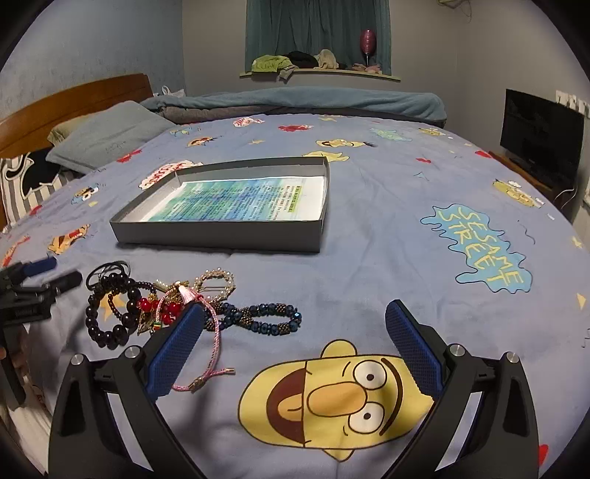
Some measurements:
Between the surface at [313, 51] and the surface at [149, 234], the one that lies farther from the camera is the surface at [313, 51].
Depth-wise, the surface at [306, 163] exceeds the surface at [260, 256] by 13.5 cm.
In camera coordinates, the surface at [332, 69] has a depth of 173.4 cm.
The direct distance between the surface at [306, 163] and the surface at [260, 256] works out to 20.2 cm.
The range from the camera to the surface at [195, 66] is 175.4 cm.
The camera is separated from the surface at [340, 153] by 47.4 cm.
